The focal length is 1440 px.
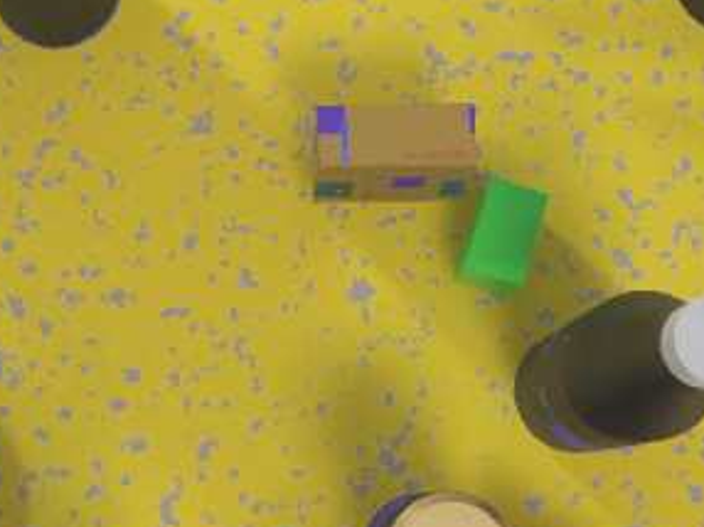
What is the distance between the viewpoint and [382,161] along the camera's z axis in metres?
0.646

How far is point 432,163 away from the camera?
647 millimetres

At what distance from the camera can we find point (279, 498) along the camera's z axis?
27.45 inches

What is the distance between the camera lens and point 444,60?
0.738m

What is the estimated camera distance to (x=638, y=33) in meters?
0.746

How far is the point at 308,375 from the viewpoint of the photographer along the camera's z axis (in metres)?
0.708

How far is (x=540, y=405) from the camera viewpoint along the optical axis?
65.2 centimetres

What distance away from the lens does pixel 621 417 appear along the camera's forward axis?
56.1 centimetres

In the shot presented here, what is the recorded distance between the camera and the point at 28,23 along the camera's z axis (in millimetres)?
686
